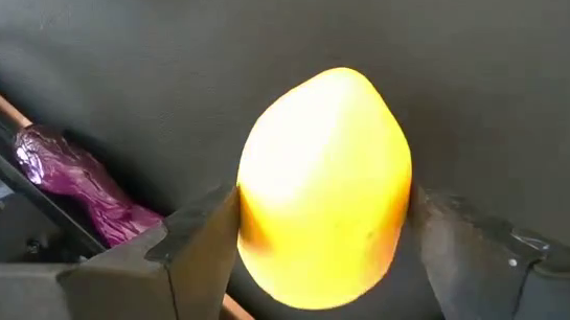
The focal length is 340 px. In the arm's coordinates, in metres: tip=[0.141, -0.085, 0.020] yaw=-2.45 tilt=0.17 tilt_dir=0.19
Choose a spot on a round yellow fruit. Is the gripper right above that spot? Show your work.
Round yellow fruit: at (324, 177)
Where the gripper would land: (325, 194)
Offset right in the picture ≈ 0.000 m
Offset up in the picture ≈ 0.013 m
Picture right, in the arm's axes = (cos(yaw), sin(yaw)) = (cos(-2.45), sin(-2.45)) = (-0.770, -0.638)
Picture up, in the arm's axes = (-sin(yaw), cos(yaw)) = (0.638, -0.770)
Move = offset right × picture right + offset up × picture up = 0.000 × (-0.770, -0.638) + 0.013 × (0.638, -0.770) = (0.008, -0.010) m
Goal = tip + move = (0.141, -0.085) + (0.008, -0.010) = (0.149, -0.095) m
Distance to move = √(0.008² + (-0.010)²) = 0.013 m
Lined up (within 0.02 m)? 0.013 < 0.02, so yes
